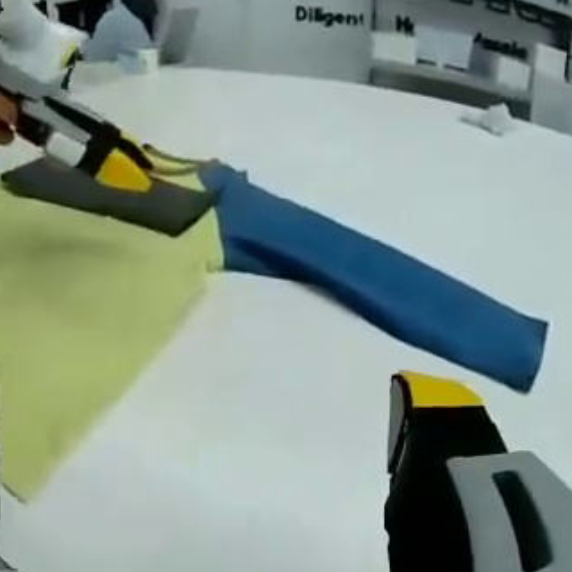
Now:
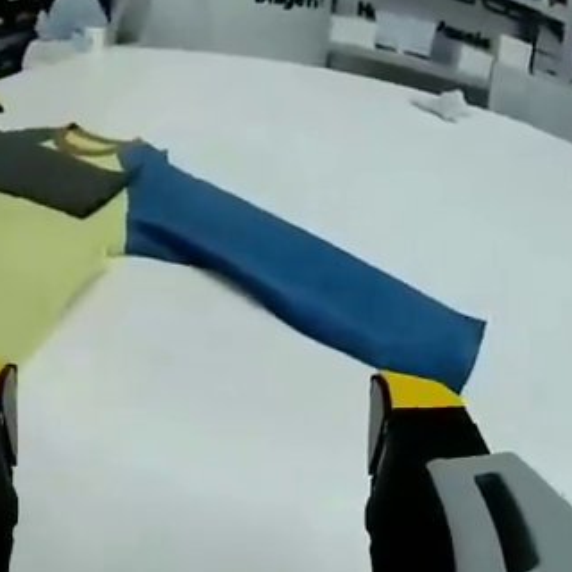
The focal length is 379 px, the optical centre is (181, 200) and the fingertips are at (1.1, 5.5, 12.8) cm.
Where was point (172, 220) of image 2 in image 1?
[266, 237]
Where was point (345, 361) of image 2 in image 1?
[434, 362]
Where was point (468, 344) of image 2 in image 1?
[533, 343]
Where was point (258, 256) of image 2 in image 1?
[349, 269]
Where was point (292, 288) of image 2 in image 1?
[383, 297]
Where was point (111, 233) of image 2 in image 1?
[208, 250]
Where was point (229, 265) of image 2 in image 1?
[325, 278]
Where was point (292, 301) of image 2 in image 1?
[384, 309]
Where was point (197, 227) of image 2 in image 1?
[290, 243]
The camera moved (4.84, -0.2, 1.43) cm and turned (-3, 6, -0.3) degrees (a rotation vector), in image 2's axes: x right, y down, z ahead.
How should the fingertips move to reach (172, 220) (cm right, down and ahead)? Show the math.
Same point in image 1: (266, 237)
Lens distortion: small
Corrected for the turn = (266, 237) rotated by (3, -6, 0.3) degrees = (225, 217)
Shift in x = 225 - 172 = 53 px
Pixels from centre = 225 - 181 = 44 px
Depth = (focal length * move right - pixels from centre * move ahead) / shift = (379 * 4.84 - 44 * 1.43) / 53 = (1834.36 - 62.92) / 53 = 1771.44 / 53 = 33.4 cm
Right of the camera = (x - centre x) * depth / focal length = (172 - 181) * 33.4 / 379 = -0.8 cm
Down from the camera = (y - centre y) * depth / focal length = (220 - 200) * 33.4 / 379 = 1.8 cm
From the fingertips = (right, down, depth) - fingertips = (-0.8, 1.8, 33.4) - (1.1, 5.5, 12.8) = (-1.9, -3.7, 20.6) cm
Between the fingers? no
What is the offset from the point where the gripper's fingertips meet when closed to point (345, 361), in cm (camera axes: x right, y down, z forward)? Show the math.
Same point in image 1: (434, 362)
Lens distortion: too large to triangulate
Depth ~ 21.7 cm
Right of the camera ~ 10.8 cm
Down from the camera ~ 10.6 cm
From the fingertips = (right, down, depth) - fingertips = (10.8, 10.6, 21.7) - (1.1, 5.5, 12.8) = (9.7, 5.1, 8.9) cm
Between the fingers? no
